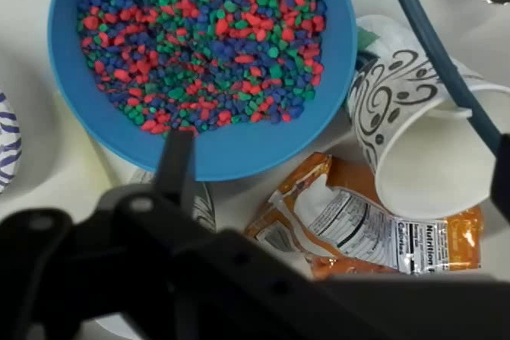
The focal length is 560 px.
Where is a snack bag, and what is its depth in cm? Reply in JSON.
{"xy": [324, 219], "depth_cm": 37.9}
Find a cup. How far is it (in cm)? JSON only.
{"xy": [429, 157], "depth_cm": 32.2}
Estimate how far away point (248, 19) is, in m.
0.326
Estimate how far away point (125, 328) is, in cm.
35.1
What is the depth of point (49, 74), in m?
0.397
